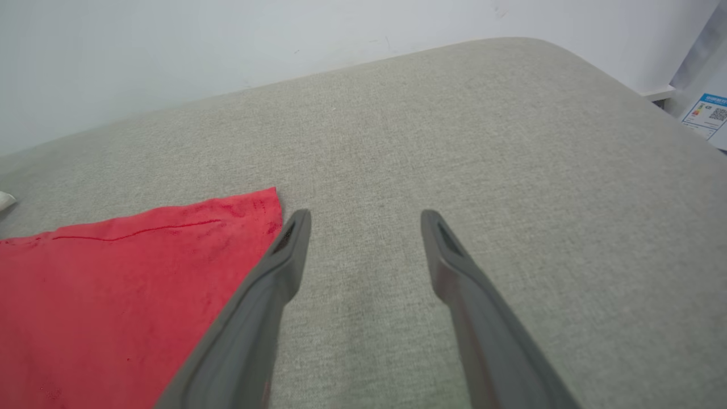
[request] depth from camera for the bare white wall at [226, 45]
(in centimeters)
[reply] It's roughly 47.4 cm from the lens.
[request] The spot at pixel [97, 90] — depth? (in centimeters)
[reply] 49.4 cm, roughly.
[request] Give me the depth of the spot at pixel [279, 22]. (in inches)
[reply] Approximately 18.1 in.
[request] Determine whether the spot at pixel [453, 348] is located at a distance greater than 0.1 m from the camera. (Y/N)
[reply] Y
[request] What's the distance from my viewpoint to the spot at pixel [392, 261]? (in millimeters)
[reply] 163 mm.
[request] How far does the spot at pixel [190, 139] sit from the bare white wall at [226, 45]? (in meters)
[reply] roughly 0.282 m
